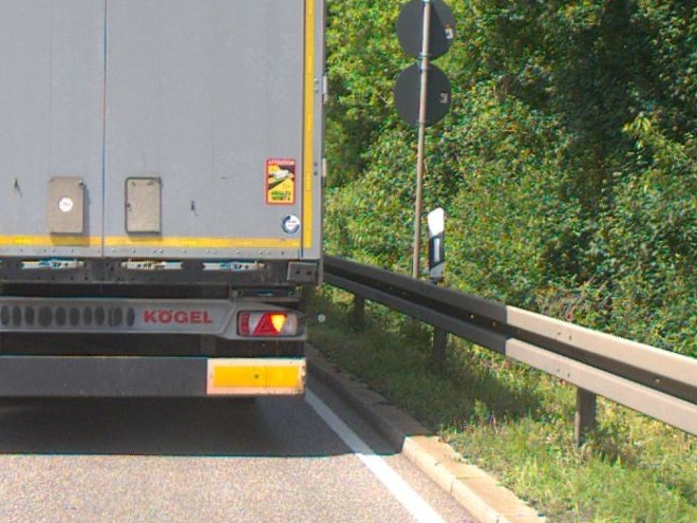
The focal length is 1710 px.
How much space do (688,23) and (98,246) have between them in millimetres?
8414

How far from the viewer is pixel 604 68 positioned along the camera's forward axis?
1770cm

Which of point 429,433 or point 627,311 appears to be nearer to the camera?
point 429,433

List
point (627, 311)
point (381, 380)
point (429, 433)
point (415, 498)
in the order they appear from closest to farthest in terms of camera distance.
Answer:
point (415, 498), point (429, 433), point (381, 380), point (627, 311)

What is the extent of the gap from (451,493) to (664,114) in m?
8.70

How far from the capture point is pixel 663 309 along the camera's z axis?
578 inches

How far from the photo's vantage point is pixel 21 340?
10.4 m

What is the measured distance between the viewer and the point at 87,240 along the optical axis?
960 centimetres

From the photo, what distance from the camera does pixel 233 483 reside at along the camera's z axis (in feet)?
30.1

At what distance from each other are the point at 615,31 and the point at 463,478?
9.20m

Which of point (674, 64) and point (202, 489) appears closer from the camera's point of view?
point (202, 489)

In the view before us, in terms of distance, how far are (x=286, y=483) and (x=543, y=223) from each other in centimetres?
1006

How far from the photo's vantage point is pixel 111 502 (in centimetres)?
842

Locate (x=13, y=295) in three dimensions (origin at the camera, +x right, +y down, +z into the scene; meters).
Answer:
(-2.29, 0.22, 11.50)

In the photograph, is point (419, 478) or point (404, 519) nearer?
point (404, 519)

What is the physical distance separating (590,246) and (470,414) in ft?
22.1

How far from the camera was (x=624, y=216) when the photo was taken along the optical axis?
671 inches

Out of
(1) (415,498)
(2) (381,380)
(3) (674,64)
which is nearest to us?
(1) (415,498)

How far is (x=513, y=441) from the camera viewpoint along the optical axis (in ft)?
31.9

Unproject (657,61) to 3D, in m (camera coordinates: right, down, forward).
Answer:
(3.08, -1.92, 17.45)

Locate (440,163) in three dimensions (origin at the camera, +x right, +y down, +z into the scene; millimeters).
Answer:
(1275, -1295, 23829)

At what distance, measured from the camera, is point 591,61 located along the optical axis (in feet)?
58.3

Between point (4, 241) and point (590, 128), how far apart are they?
9409 mm
